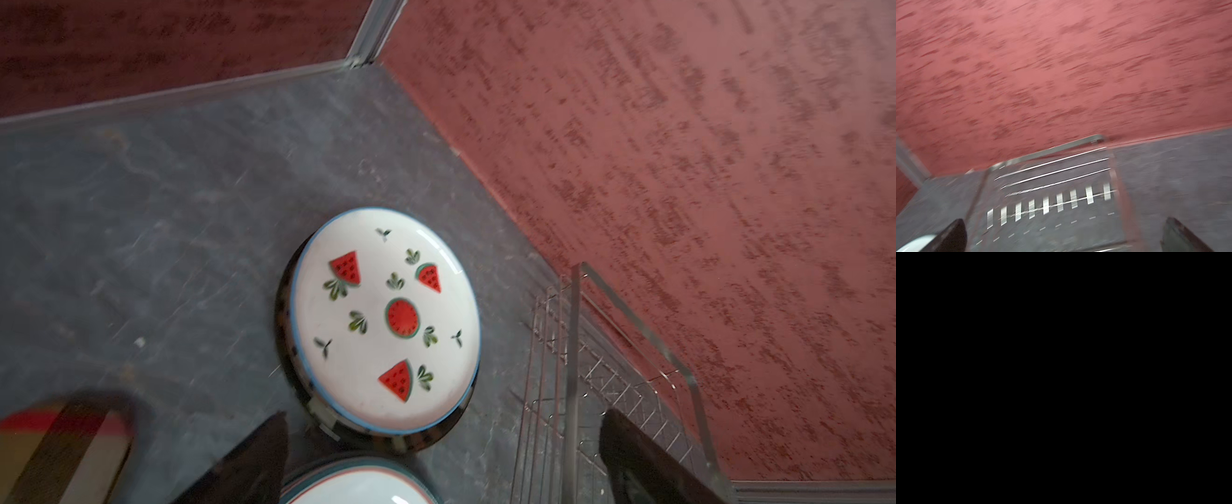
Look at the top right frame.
camera range to the prongs seen at [1050, 206] - 0.495 metres
measured distance the prongs seen at [1050, 206] to the spot at pixel [1058, 45] - 0.362 metres
the spot at pixel [1154, 105] vs the spot at pixel [1223, 25] nearer - the spot at pixel [1223, 25]
